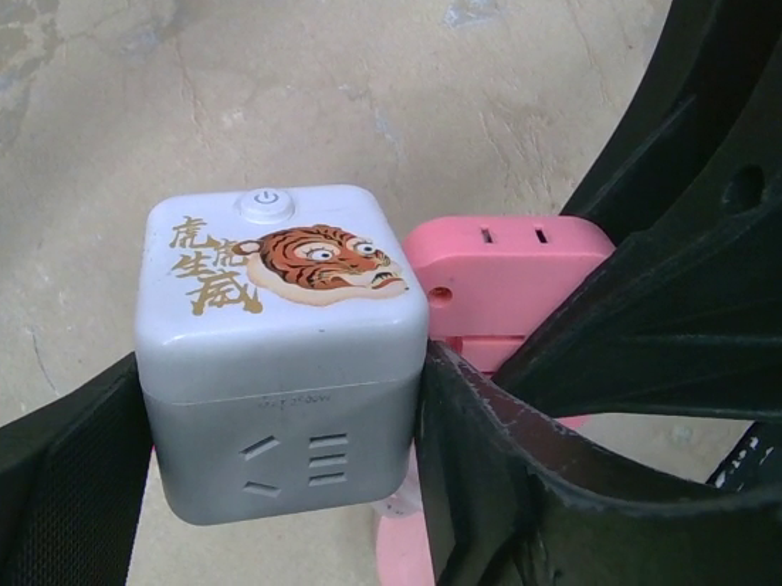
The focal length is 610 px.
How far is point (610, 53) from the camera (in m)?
0.32
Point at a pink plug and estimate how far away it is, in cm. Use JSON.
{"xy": [501, 267], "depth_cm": 13.7}
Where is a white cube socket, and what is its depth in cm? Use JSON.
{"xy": [283, 302], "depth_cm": 11.3}
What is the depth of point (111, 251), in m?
0.30
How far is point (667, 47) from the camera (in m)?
0.14
